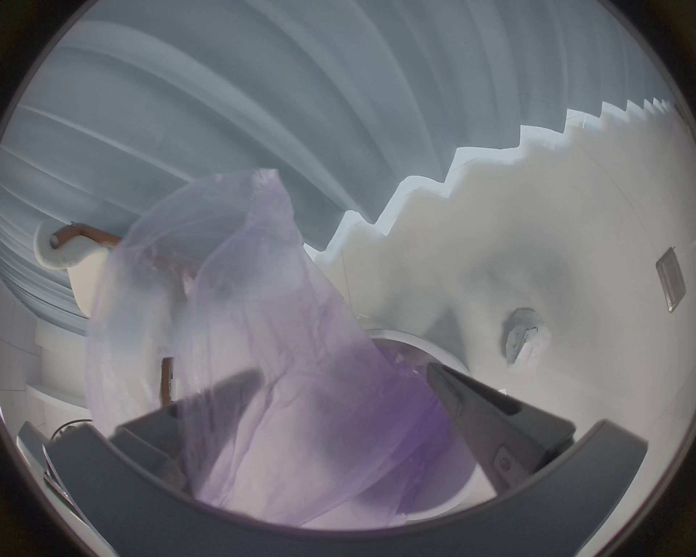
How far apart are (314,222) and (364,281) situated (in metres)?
0.223

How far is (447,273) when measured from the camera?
38.8 cm

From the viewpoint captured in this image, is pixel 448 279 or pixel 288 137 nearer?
pixel 288 137

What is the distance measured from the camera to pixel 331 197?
0.516 metres

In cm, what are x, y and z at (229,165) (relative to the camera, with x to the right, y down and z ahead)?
(-25.3, -24.4, 32.4)

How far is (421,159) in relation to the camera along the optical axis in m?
0.382

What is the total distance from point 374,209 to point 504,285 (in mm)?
357

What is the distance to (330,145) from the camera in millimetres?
323

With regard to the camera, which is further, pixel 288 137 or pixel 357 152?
pixel 357 152

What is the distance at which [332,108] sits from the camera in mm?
284

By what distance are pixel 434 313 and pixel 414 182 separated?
0.365m

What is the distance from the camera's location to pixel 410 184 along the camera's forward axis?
0.491 m

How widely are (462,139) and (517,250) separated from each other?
312mm

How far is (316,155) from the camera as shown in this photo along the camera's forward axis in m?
0.314

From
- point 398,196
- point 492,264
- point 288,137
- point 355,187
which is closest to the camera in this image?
point 288,137

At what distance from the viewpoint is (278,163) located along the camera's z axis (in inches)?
15.49

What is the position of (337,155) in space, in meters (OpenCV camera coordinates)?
(-0.019, -0.254, 0.341)

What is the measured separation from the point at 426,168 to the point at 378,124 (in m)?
0.160

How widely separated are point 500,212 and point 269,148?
21.66 inches

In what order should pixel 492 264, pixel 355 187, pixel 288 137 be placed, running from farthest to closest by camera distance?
1. pixel 355 187
2. pixel 492 264
3. pixel 288 137

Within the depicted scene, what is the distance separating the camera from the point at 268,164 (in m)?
0.379

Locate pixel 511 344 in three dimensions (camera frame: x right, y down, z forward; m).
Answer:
(0.272, 0.107, 0.238)

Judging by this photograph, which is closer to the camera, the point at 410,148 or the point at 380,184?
the point at 410,148
